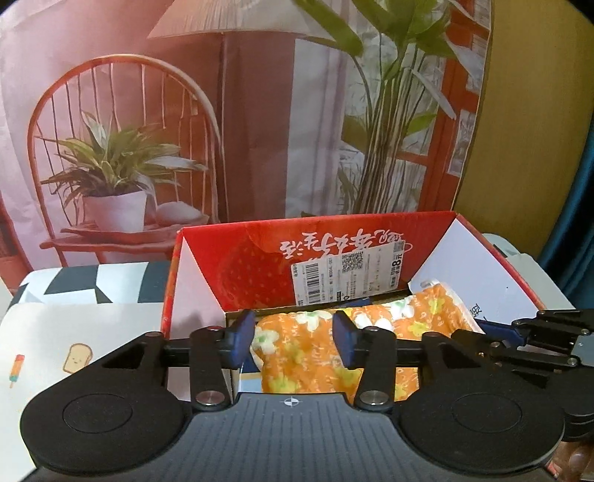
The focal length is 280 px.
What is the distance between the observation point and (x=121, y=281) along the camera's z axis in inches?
13.68

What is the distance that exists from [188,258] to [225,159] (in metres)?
0.262

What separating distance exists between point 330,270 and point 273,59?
318mm

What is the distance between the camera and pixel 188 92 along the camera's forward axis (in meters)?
0.351

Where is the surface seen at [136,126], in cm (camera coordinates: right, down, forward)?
(-25.1, -19.7, 36.3)

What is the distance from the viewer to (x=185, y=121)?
37.9 cm

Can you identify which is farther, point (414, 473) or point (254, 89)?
point (254, 89)

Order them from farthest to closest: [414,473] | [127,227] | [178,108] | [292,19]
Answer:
[127,227]
[178,108]
[292,19]
[414,473]

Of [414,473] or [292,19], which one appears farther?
[292,19]

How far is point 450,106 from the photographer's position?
0.418 metres

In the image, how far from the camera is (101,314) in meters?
0.294

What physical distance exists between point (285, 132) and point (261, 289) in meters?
0.274

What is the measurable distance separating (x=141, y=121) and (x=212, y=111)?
0.118 metres

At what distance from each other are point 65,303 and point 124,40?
0.403 metres

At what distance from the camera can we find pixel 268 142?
0.433 metres

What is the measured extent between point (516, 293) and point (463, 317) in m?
0.073

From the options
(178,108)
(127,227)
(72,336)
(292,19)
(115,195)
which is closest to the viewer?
(72,336)

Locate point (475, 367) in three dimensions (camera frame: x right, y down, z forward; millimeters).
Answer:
(58, 38, 68)

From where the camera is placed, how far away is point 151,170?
415mm

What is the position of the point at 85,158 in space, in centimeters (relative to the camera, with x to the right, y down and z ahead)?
(-36.3, -16.1, 36.7)

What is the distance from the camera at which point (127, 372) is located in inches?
2.46

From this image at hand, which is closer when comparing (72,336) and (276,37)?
(72,336)

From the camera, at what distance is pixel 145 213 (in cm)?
46.0
